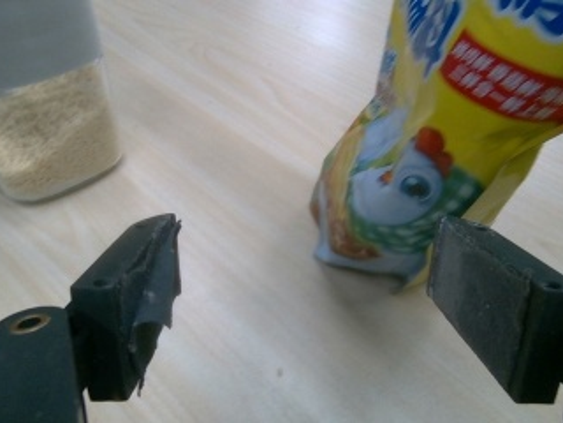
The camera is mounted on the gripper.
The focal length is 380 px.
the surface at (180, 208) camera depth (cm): 21.4
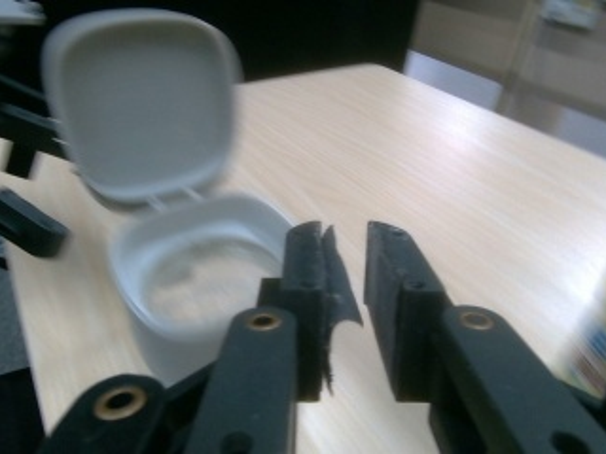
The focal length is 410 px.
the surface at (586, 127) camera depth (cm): 145.0
